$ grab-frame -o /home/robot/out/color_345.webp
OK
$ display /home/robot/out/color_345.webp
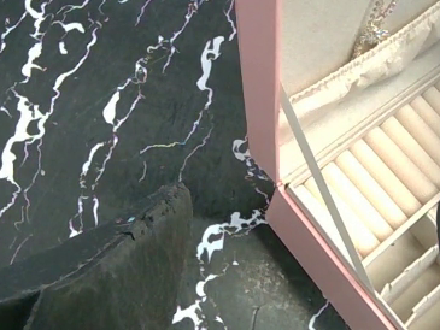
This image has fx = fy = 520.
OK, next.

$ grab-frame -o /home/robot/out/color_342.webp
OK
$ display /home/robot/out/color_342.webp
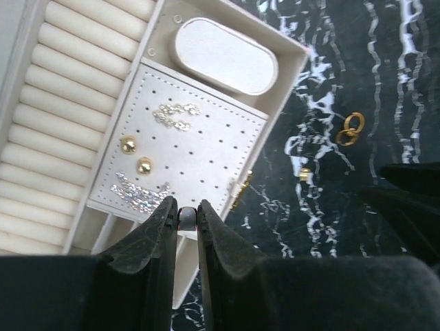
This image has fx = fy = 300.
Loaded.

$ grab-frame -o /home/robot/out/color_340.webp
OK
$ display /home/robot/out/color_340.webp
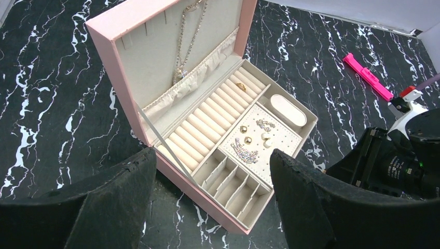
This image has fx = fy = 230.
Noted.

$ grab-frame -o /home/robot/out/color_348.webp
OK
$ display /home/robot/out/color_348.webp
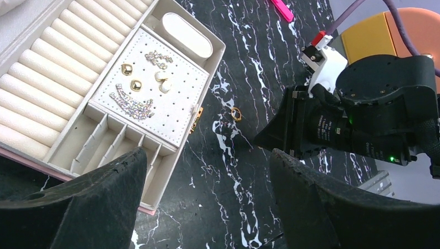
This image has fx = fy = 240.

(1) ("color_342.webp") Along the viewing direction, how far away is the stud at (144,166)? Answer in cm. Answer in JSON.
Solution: {"result_cm": 20.7}
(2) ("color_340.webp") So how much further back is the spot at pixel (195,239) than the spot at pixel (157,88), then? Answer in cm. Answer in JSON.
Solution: {"result_cm": 7.0}
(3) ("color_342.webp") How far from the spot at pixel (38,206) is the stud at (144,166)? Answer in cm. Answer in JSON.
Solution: {"result_cm": 8.6}
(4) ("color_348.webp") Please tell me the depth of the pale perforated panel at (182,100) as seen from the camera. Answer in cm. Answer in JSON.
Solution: {"result_cm": 26.9}
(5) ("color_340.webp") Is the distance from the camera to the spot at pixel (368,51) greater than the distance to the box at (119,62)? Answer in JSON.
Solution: {"result": true}
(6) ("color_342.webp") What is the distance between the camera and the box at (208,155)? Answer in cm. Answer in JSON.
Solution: {"result_cm": 21.7}
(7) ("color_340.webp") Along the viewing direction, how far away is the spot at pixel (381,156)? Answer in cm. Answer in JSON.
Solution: {"result_cm": 32.4}
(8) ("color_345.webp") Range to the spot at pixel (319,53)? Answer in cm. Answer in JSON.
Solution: {"result_cm": 26.3}
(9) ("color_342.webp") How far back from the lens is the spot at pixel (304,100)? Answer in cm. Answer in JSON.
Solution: {"result_cm": 30.8}
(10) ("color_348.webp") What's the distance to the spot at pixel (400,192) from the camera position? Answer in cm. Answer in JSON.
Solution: {"result_cm": 70.6}
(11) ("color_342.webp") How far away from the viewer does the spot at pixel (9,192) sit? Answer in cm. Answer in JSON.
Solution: {"result_cm": 19.6}
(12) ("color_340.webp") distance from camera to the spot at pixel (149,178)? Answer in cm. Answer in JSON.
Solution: {"result_cm": 13.4}
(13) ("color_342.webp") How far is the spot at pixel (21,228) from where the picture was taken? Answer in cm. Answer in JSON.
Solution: {"result_cm": 20.6}
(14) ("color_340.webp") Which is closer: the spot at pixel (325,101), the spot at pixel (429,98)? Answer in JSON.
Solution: {"result": "spot at pixel (325,101)"}
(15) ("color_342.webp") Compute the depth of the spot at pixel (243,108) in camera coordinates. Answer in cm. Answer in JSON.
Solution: {"result_cm": 21.2}
